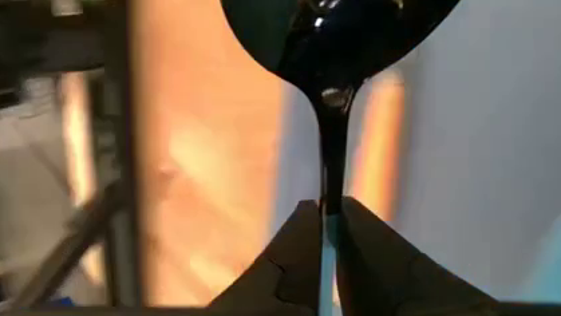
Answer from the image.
In this image, the point at (50, 26) is behind the point at (319, 236) by roughly 21.8 cm.
The distance of the point at (319, 236) from the point at (113, 79) is about 30.8 cm.
The point at (113, 79) sits 34.5 cm from the camera.
The distance between the camera and the point at (2, 281) comes out to 494.9 cm.
Measured point to point, the point at (212, 98) and the point at (297, 249) are 21.8 cm apart.
From the point at (50, 26) to the point at (42, 154) it is 361.2 cm.
